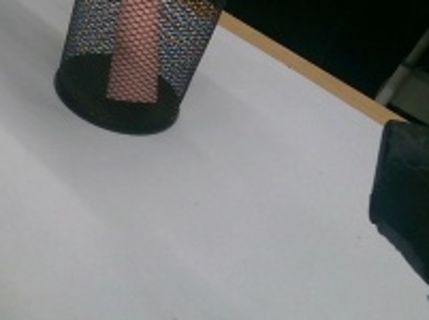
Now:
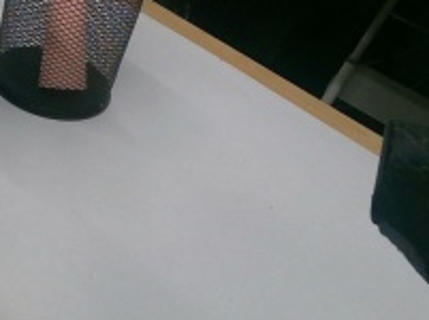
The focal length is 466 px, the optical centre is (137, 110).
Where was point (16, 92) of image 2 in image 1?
[82, 104]
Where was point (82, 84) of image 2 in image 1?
[154, 97]
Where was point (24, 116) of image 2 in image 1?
[91, 129]
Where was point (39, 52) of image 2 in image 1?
[108, 61]
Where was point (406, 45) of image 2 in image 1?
out of view
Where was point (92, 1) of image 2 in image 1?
[165, 7]
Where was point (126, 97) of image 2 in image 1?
[194, 108]
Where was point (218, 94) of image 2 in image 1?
[288, 106]
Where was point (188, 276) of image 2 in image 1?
[277, 316]
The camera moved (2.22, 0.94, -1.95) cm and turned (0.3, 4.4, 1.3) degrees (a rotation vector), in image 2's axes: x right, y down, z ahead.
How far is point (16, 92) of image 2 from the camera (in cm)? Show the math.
In image 1: (82, 104)
Lens distortion: small
Without the rotation = (82, 104) rotated by (-0.3, -4.4, -1.3) degrees = (45, 108)
Disparity in x = 45 − 16 = 29 px
Pixels from centre = 45 − 137 = -92 px
Depth = (focal length × move right − pixels from centre × move ahead) / disparity = (466 × 2.22 − (-92) × (-1.95)) / 29 = (1034.52 − 179.4) / 29 = 855.12 / 29 = 29.5 cm
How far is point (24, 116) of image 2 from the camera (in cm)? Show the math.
In image 1: (91, 129)
Lens distortion: small
Without the rotation = (91, 129) rotated by (-0.3, -4.4, -1.3) degrees = (55, 133)
Disparity in x = 55 − 24 = 31 px
Pixels from centre = 55 − 137 = -82 px
Depth = (focal length × move right − pixels from centre × move ahead) / disparity = (466 × 2.22 − (-82) × (-1.95)) / 31 = (1034.52 − 159.9) / 31 = 874.62 / 31 = 28.2 cm
